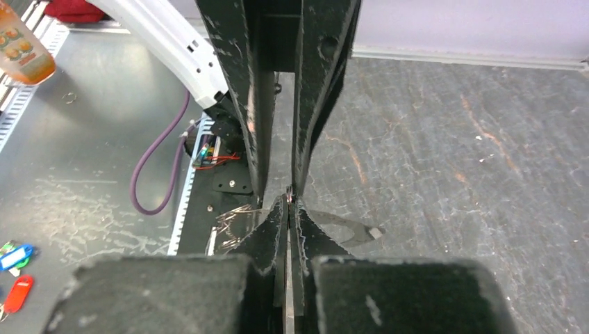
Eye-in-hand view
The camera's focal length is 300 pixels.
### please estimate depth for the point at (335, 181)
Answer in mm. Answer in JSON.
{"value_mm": 506}

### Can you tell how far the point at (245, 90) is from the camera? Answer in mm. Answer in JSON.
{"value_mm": 137}

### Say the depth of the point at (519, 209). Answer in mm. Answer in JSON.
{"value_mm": 487}

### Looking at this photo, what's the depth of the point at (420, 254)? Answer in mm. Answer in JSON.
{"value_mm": 453}

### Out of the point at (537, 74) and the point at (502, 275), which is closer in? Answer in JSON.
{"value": "point at (502, 275)"}

